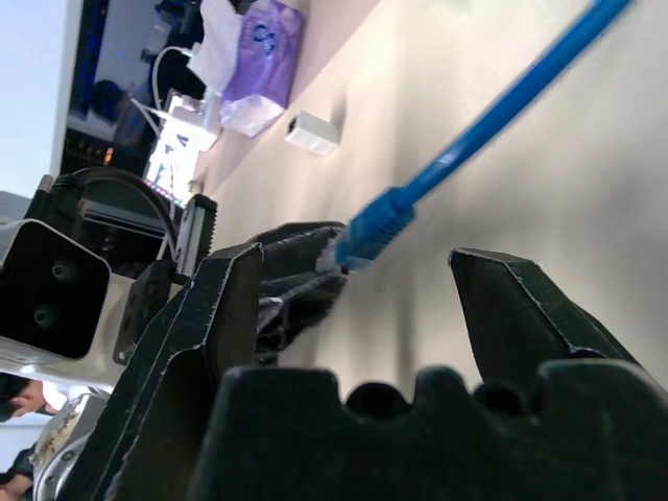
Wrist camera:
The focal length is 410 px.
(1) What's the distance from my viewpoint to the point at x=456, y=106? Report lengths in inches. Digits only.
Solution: 8
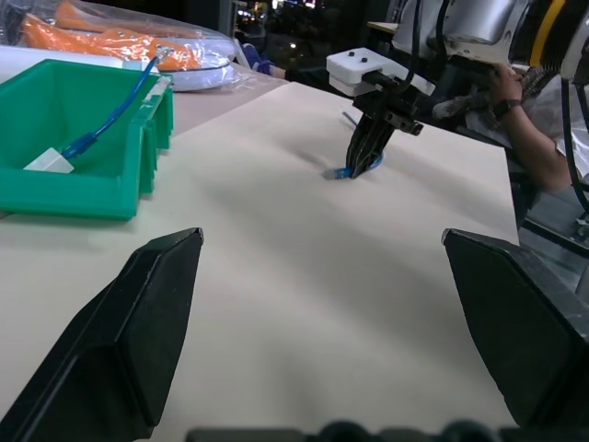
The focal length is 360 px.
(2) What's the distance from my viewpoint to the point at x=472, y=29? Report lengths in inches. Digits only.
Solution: 12
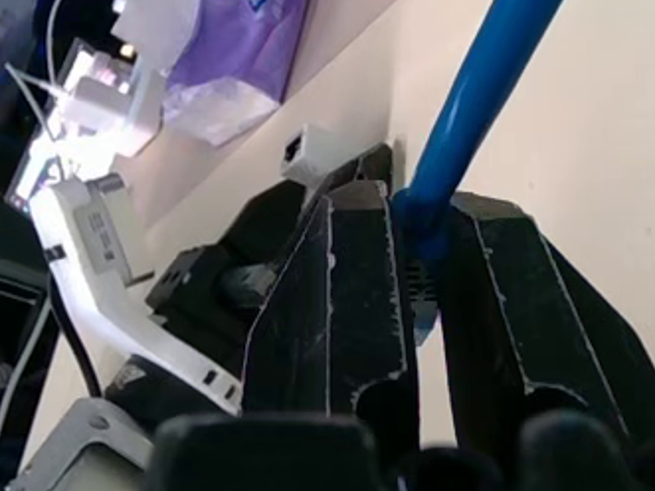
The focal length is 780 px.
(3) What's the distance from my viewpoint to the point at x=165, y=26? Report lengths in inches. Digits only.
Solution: 18
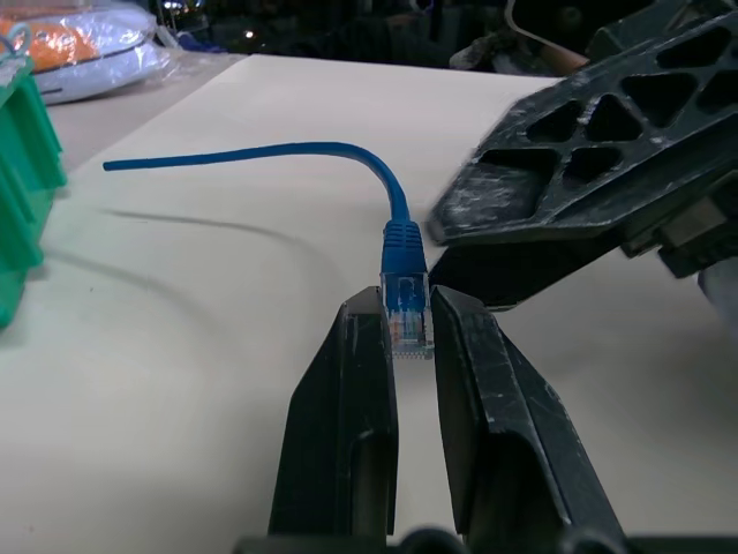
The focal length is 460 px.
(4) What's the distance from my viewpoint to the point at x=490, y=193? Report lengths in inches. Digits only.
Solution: 3
